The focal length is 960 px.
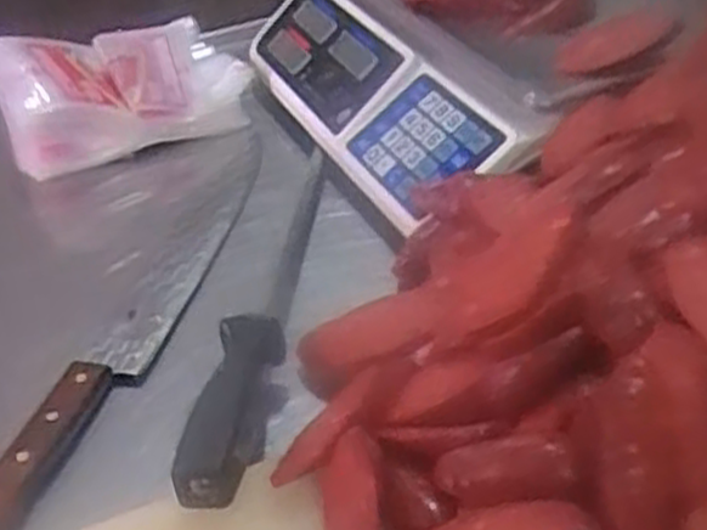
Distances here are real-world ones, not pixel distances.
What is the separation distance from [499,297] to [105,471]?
23.4 centimetres

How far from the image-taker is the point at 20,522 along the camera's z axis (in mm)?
496

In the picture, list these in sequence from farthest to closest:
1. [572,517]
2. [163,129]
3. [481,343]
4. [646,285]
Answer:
[163,129], [481,343], [646,285], [572,517]

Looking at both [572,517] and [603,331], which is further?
[603,331]

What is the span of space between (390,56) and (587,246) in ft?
1.12

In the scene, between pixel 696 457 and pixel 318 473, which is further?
pixel 318 473

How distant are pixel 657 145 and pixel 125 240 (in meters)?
0.39

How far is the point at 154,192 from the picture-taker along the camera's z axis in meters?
0.75

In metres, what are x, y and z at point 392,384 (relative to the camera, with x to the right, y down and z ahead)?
(0.021, 0.063, 0.499)

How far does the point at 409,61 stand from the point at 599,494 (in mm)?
443

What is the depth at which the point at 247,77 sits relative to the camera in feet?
2.79

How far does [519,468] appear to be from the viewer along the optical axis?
0.40m

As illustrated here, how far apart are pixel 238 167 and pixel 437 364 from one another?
0.34 m

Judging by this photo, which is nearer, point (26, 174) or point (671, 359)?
point (671, 359)

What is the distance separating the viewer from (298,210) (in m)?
0.71

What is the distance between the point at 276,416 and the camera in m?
0.53

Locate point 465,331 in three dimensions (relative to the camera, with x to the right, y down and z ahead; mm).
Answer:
(59, 35, 498)

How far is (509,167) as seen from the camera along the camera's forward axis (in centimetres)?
63.0

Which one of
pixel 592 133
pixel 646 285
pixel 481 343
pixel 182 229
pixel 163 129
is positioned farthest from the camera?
pixel 163 129

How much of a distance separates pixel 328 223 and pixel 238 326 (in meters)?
0.17

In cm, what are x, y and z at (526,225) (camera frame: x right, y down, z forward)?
(9.5, -2.2, 52.3)

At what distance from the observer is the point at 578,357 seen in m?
0.44

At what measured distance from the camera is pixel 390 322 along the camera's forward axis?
548 mm
